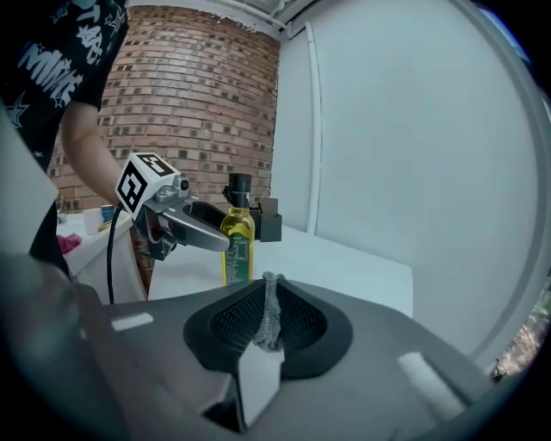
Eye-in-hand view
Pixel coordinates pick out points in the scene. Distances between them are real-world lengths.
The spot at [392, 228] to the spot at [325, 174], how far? 35 cm
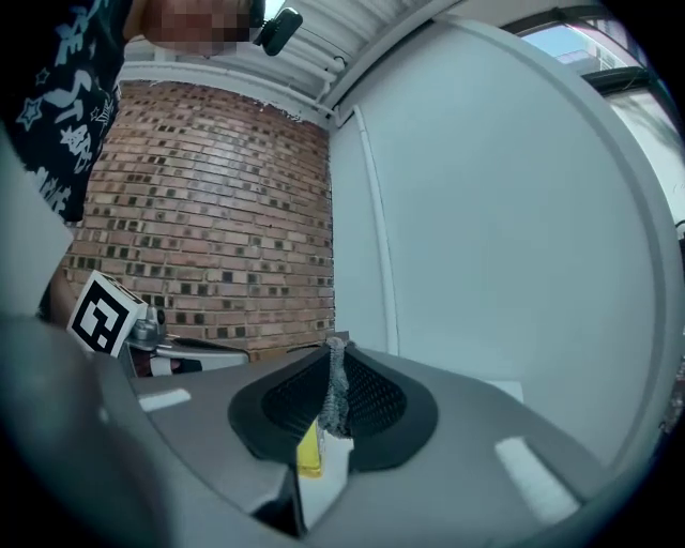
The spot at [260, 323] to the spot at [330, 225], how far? 69 cm
